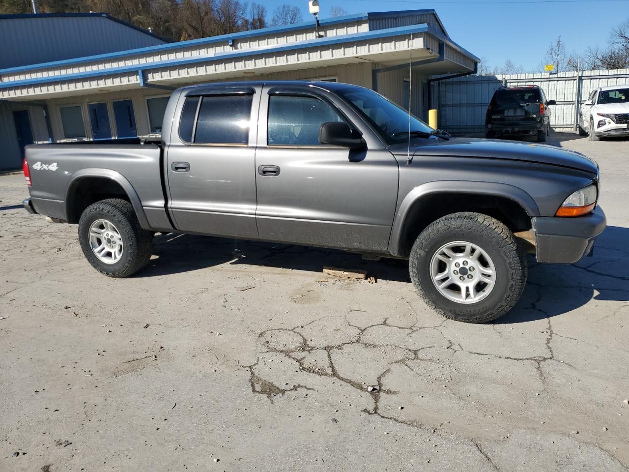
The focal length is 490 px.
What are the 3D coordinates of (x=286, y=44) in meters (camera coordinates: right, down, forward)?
(-0.69, -4.76, 12.31)

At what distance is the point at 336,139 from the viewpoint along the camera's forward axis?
3.93m

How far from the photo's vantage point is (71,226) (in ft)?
26.7

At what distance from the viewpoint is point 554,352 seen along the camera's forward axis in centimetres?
341

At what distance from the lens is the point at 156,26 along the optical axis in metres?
45.8

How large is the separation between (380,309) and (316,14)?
34.0ft

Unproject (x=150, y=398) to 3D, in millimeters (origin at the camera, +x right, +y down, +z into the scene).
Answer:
(-1017, 1005, 3062)

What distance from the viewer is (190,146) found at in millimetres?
4738

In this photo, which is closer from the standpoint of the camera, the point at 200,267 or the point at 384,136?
the point at 384,136

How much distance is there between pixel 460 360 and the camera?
11.0 feet

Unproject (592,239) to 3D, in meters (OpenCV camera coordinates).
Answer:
(2.06, 0.02, 3.66)

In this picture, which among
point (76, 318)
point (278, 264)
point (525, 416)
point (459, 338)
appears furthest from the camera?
point (278, 264)

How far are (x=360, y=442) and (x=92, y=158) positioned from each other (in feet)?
13.4

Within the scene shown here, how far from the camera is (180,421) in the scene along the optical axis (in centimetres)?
282

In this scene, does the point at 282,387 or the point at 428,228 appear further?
the point at 428,228

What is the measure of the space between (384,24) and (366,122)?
11286 millimetres

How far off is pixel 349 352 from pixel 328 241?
111 centimetres

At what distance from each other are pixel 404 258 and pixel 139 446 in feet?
8.14

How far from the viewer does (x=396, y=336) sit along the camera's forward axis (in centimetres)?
374

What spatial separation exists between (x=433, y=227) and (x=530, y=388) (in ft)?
4.55

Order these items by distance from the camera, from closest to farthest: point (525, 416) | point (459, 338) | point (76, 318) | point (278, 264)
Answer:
point (525, 416) → point (459, 338) → point (76, 318) → point (278, 264)

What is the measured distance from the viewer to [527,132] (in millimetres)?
15266

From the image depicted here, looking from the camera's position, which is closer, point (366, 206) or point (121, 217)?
point (366, 206)
